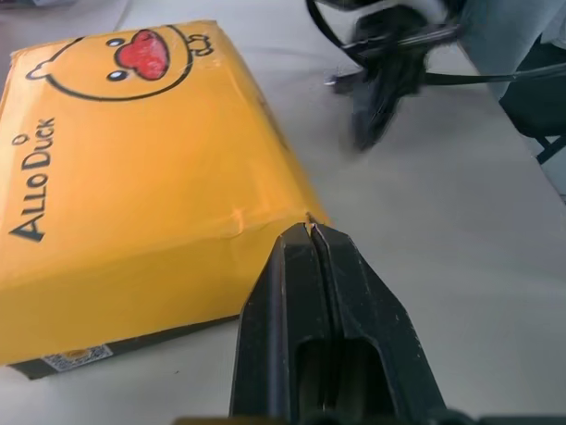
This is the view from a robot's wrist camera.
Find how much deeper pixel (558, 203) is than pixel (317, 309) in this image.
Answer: That's about 17.5 cm.
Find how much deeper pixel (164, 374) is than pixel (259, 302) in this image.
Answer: That's about 9.4 cm.
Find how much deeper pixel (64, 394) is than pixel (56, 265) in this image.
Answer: That's about 4.1 cm.
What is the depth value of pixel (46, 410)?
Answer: Roughly 15.1 cm.
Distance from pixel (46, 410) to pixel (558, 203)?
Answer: Around 30.8 cm, point to point.
